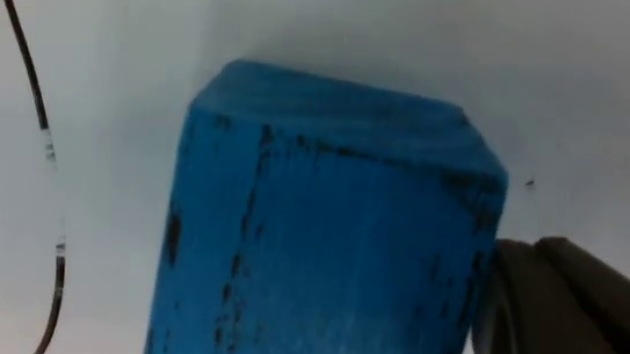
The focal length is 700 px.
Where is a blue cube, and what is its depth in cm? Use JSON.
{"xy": [324, 231], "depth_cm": 10.4}
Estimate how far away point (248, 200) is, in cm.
10.6
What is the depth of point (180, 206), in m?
0.108
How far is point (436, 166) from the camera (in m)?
0.101
